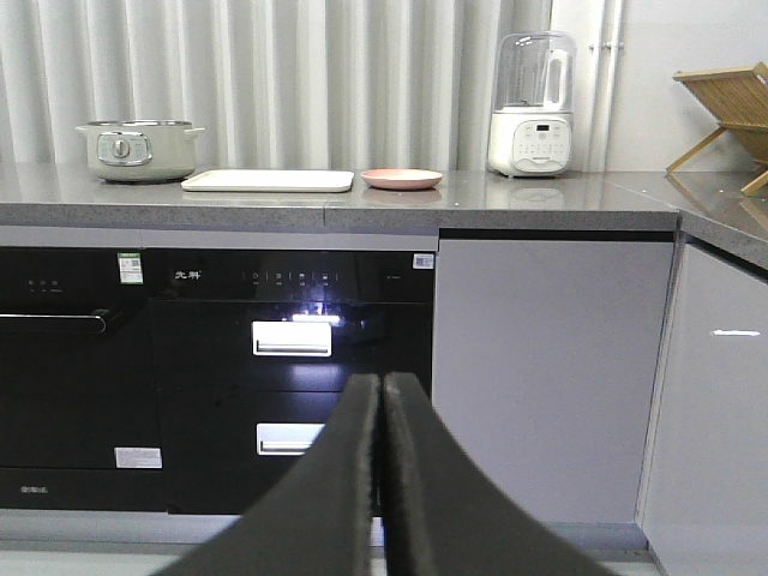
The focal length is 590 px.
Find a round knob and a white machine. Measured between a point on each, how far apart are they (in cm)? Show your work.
Round knob: pixel (121, 149), depth ~ 133.2 cm
White machine: pixel (529, 138), depth ~ 151.4 cm
Offset across the image ~ 95.4 cm
Depth offset = 151.4 - 133.2 = 18.2 cm
Straight-line distance = sqrt(offset across the image**2 + depth offset**2) = sqrt(95.4**2 + 18.2**2) = 97.1 cm
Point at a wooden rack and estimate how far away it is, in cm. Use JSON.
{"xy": [735, 93], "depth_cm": 141.7}
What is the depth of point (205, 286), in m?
1.208
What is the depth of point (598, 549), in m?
1.381
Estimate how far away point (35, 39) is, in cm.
173.6
